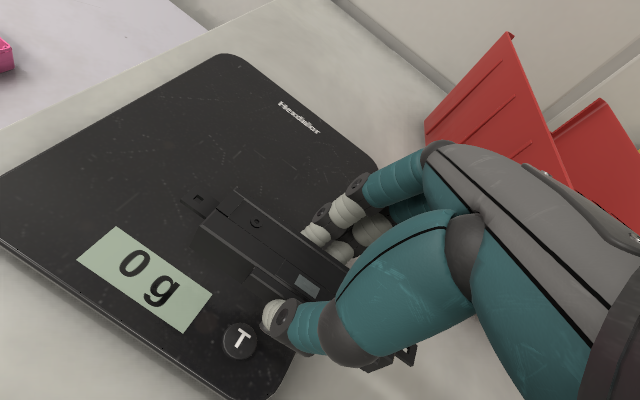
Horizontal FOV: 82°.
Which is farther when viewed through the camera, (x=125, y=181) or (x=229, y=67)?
(x=229, y=67)

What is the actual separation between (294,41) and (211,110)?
0.601 feet

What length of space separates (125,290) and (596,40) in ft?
1.74

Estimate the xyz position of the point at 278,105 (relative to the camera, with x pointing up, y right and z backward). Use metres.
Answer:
(0.077, -0.034, -0.300)

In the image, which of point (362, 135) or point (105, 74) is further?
point (105, 74)

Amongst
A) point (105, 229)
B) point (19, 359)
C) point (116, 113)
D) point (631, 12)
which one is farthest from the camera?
point (631, 12)

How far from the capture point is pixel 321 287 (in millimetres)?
146

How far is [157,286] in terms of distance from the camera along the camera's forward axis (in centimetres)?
18.1

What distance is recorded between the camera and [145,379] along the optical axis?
173 millimetres

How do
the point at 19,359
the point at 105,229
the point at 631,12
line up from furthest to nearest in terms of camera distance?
1. the point at 631,12
2. the point at 105,229
3. the point at 19,359

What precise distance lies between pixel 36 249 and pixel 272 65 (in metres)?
0.26

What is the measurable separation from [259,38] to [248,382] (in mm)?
319

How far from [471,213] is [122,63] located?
0.50 meters

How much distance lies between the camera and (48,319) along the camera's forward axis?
168 mm

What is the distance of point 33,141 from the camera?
0.683 ft

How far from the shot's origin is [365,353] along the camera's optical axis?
0.297ft

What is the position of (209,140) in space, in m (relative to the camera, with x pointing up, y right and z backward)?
(0.040, -0.074, -0.246)

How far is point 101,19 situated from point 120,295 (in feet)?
1.51

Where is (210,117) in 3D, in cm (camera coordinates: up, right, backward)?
(5.8, -7.7, -25.8)

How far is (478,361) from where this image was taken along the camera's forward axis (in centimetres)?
27.8

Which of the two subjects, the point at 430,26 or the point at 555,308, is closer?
the point at 555,308

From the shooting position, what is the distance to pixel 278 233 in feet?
0.50

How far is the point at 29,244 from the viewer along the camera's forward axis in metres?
0.17
